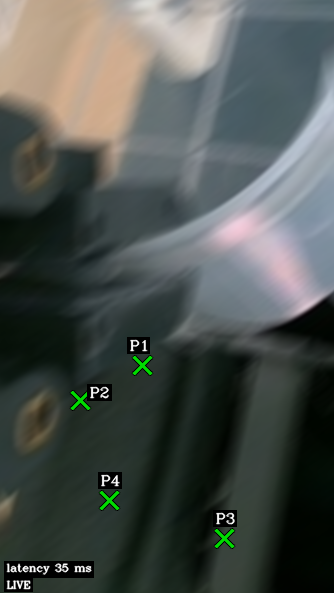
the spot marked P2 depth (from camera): 1.54 m.
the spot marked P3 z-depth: 1.67 m.
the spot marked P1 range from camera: 1.72 m.
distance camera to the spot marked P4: 1.69 m.
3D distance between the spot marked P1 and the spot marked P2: 0.23 m.
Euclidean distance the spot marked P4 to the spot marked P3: 0.30 m.
